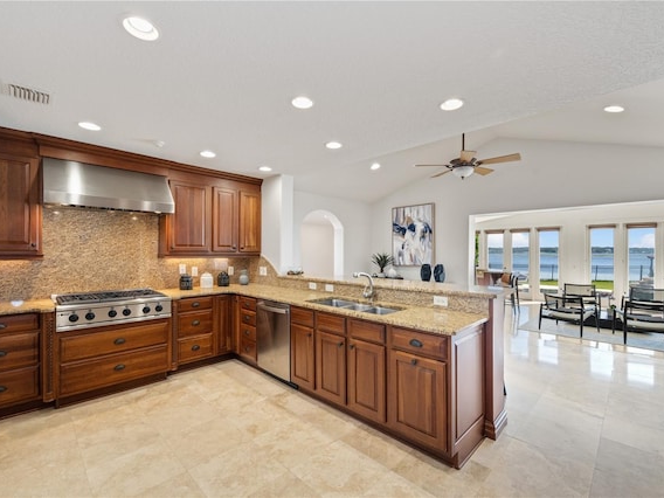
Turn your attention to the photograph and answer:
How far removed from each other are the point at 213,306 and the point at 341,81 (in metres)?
3.01

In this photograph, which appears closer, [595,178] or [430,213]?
[595,178]

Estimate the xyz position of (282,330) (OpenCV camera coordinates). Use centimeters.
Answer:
(-52, 85, 330)

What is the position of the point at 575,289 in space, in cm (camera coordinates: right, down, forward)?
(471, 78, 615)

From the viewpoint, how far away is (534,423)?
2603 mm

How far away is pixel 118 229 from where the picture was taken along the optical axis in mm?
3700

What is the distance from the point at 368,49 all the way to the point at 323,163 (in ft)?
7.30

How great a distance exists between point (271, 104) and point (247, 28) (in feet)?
2.65

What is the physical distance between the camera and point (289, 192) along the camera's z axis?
14.8 ft

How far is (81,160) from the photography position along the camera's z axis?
3144mm

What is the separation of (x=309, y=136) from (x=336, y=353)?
6.47ft

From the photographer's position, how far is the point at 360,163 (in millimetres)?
5905

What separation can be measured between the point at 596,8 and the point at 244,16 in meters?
1.48

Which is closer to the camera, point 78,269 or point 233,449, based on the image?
point 233,449

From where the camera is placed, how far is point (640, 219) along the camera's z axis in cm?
759

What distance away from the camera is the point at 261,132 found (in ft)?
9.26

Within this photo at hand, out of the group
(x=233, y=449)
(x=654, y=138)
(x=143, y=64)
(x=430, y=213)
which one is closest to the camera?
(x=143, y=64)

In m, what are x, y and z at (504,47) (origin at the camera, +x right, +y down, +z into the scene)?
(0.86, -1.01, 1.59)

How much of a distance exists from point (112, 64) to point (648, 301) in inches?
303

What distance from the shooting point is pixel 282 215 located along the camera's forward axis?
174 inches

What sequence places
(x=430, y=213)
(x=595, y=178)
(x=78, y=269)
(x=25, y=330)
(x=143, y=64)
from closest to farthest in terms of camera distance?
(x=143, y=64), (x=25, y=330), (x=78, y=269), (x=595, y=178), (x=430, y=213)

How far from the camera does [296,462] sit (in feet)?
6.94

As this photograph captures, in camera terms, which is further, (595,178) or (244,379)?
(595,178)
